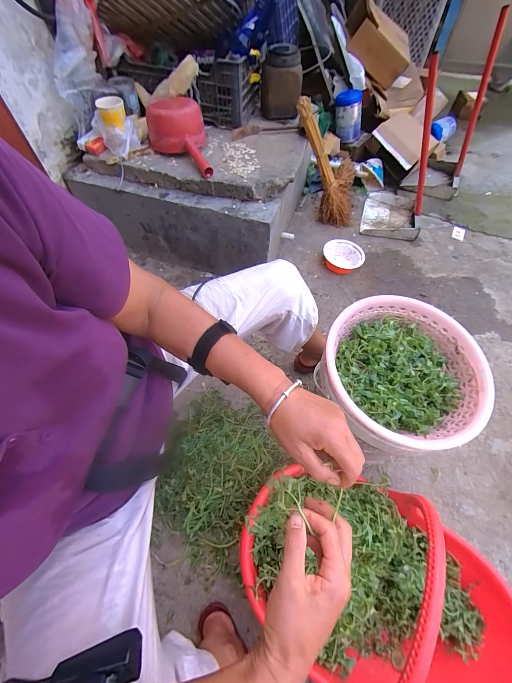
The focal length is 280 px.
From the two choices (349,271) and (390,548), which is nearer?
(390,548)

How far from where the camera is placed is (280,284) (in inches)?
22.55

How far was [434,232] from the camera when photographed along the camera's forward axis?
1307 mm

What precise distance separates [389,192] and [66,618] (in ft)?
5.724

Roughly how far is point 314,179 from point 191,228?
0.821m

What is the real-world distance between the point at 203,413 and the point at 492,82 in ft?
9.099

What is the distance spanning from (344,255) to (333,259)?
4.8cm

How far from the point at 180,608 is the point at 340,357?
661 mm

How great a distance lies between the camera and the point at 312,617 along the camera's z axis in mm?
243

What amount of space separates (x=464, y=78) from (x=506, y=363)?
2.074 meters

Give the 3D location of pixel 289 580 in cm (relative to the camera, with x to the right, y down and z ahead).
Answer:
(3.0, 21.6, 25.6)

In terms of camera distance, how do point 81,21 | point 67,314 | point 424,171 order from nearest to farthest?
1. point 67,314
2. point 81,21
3. point 424,171

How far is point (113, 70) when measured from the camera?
913 mm

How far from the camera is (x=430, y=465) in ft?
2.619

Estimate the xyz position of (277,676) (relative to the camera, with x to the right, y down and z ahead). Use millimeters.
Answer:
(18, 273, 231)

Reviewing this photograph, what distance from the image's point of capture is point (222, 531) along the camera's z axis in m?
0.698

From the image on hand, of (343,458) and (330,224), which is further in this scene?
(330,224)

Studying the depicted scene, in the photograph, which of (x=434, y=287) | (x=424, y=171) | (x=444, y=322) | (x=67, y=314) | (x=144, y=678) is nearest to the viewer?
(x=67, y=314)

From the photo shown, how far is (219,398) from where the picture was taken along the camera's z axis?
2.836ft

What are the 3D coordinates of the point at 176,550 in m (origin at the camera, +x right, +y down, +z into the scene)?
(-0.192, 0.503, 0.679)

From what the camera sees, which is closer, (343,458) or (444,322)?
(343,458)

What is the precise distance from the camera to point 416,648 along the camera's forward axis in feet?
1.191

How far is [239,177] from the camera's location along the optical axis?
0.865 metres
